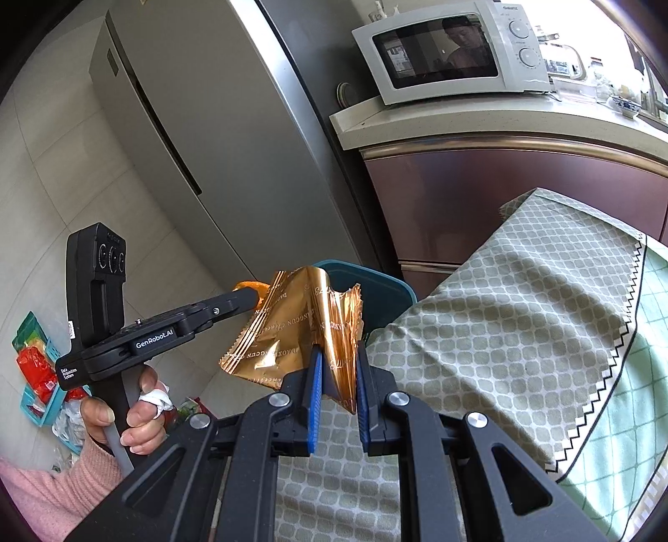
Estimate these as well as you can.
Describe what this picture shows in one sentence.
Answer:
A gripper holds a shiny gold foil packet above a table with a patterned cloth in a kitchen, while a person's hand holds another black gripper device beside it, with a fridge and a microwave behind.
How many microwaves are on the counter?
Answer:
There is one microwave on the counter.
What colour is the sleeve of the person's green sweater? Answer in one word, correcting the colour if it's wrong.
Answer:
Pink
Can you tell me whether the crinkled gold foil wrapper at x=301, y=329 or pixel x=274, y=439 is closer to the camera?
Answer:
pixel x=274, y=439
